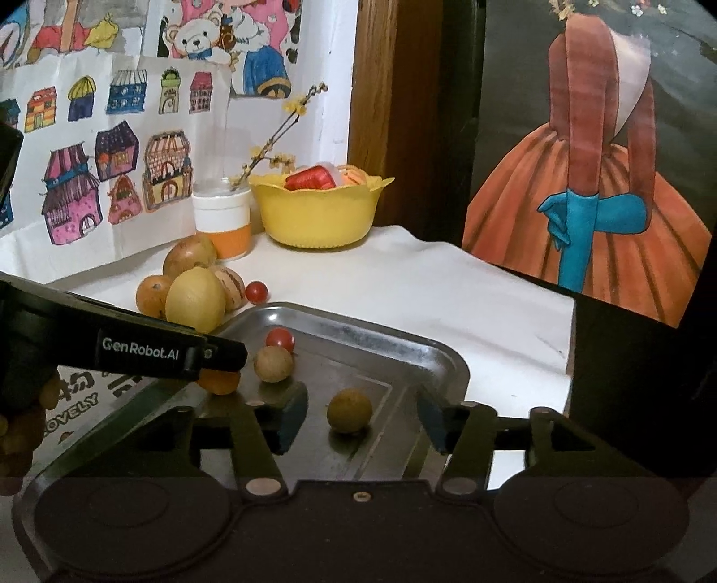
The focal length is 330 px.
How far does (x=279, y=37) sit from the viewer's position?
0.404 m

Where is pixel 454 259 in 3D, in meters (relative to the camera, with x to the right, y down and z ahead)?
(0.138, -0.075, 0.486)

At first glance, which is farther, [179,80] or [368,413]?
[179,80]

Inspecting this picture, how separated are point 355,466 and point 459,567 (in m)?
0.153

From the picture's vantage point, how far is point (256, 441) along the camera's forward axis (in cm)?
7.2

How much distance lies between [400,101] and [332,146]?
157mm

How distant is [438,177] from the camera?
71.3cm

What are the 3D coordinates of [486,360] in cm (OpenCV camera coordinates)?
(10.6, 4.3, 26.9)

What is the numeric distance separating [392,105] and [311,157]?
0.185 metres

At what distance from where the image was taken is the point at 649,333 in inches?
22.53

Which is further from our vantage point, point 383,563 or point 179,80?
point 179,80

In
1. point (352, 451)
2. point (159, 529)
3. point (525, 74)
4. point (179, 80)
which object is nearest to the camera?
point (159, 529)

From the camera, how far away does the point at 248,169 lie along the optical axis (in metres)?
0.383

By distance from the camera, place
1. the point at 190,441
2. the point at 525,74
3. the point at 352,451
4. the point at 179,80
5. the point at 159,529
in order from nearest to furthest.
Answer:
the point at 159,529 → the point at 190,441 → the point at 352,451 → the point at 179,80 → the point at 525,74

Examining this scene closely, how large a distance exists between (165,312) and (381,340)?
192 mm

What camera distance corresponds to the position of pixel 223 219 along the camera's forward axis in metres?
0.397

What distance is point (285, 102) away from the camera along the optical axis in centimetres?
48.2

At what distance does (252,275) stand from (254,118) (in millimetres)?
264

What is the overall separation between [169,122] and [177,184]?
89 mm

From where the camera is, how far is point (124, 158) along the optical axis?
11.58 inches

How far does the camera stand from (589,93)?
0.453 metres

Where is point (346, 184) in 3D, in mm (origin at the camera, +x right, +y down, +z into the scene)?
(-21, -166, 425)

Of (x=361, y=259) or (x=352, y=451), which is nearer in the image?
(x=352, y=451)
